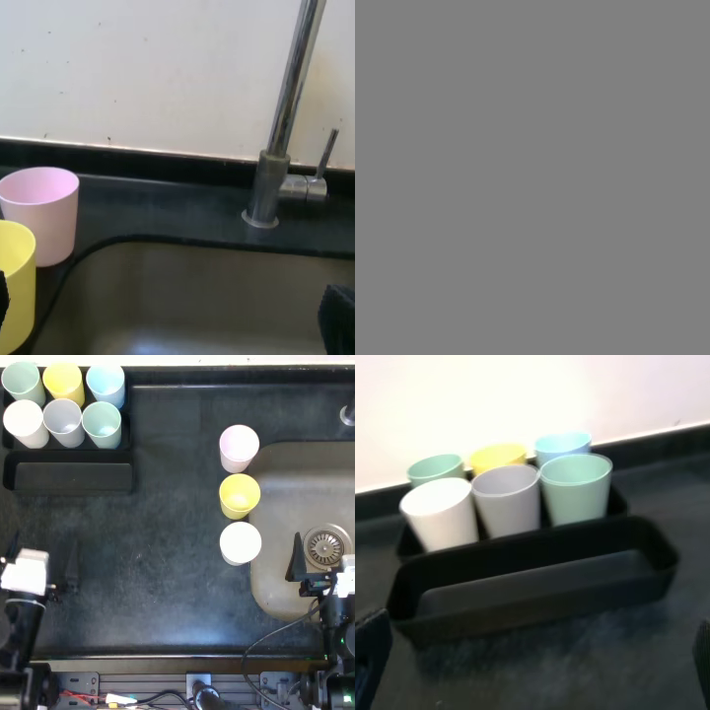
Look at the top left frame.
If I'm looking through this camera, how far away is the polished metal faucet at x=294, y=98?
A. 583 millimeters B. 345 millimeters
B.
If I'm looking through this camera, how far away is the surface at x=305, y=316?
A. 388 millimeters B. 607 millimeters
A.
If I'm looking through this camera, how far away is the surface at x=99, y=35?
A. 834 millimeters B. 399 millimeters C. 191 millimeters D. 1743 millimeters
B.
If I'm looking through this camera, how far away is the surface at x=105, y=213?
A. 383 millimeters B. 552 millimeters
A.
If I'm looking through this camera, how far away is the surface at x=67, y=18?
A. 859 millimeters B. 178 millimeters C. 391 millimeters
C.
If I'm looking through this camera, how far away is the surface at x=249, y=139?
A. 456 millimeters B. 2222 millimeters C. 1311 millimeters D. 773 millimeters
A.
